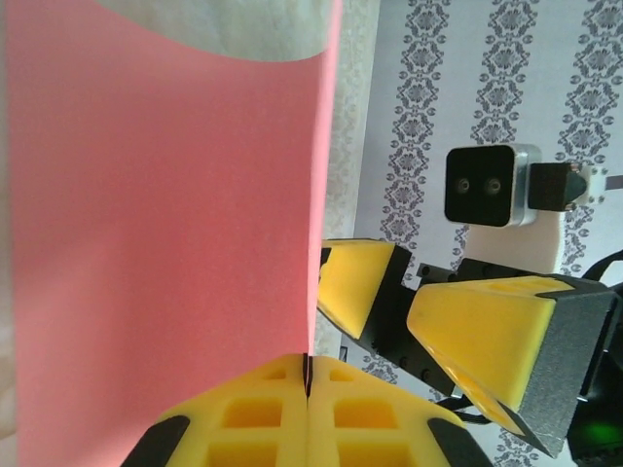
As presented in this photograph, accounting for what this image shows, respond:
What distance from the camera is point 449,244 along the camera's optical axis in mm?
672

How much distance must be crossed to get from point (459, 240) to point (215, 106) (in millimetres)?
587

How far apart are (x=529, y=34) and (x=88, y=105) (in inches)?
27.67

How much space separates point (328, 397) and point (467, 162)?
0.565ft

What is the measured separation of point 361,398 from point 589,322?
0.10m

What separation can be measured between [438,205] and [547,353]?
582 mm

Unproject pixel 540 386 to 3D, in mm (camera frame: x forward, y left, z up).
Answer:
(115, -72, -46)

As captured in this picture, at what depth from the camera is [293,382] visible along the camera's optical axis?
7.7cm

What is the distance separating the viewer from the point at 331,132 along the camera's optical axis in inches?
15.50

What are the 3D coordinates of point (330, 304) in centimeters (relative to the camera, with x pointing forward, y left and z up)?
(19.7, -1.3, -3.5)

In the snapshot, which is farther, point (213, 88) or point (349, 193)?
point (349, 193)

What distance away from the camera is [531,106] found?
61.0 cm

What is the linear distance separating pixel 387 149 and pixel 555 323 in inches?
23.41

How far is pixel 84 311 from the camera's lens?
0.12m

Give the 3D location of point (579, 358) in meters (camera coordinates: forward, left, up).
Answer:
(0.124, -0.090, -0.040)

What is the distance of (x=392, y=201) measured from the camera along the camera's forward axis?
27.04 inches

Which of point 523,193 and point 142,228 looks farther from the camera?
point 523,193

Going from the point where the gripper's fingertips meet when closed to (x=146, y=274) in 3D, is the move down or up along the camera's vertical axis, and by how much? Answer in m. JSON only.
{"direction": "up", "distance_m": 0.021}

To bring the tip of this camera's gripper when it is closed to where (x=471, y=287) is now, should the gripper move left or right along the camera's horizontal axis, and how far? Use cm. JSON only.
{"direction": "right", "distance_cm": 5.2}

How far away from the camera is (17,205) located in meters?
0.10

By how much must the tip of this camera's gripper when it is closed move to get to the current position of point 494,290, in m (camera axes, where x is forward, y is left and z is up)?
(0.025, -0.058, 0.018)

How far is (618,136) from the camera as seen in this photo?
0.58 metres

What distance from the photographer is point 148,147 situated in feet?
0.44

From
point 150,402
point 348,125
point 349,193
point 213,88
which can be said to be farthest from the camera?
point 349,193

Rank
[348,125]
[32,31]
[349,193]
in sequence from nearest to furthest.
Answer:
1. [32,31]
2. [348,125]
3. [349,193]

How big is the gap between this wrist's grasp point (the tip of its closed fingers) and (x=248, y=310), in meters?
0.08

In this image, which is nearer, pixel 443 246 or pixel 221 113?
pixel 221 113
